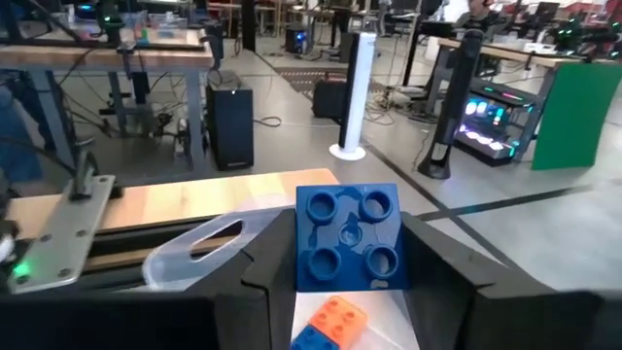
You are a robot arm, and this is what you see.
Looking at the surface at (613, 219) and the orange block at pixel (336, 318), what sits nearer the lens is the orange block at pixel (336, 318).
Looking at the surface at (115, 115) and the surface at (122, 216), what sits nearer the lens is the surface at (122, 216).
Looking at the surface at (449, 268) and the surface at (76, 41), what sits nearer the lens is the surface at (449, 268).
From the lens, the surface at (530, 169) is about 2.42 meters away.
